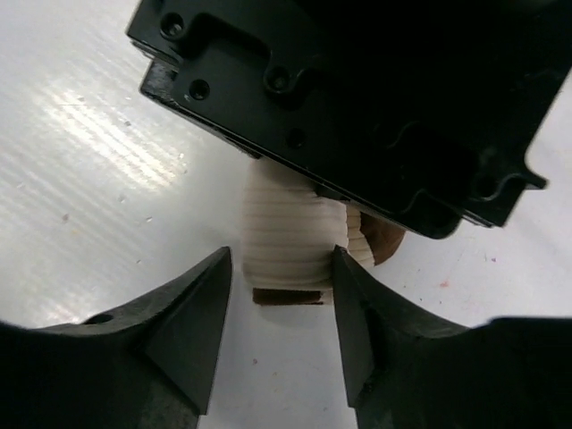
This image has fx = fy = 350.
Give me the range from the camera to the surface at <183, 82>. Give it in cm. A rough figure will do.
Around 6 centimeters.
Give me the range from the camera to the surface at <529, 277>. Give it in cm. A rough figure will do.
Around 23 centimeters.
Give me the range from the camera to the surface at <48, 25>. Give it in cm. A rough figure will do.
Around 16 centimeters.
Give me the range from the camera to the surface at <254, 256>. Give it in cm. A rough figure will do.
Around 14 centimeters.
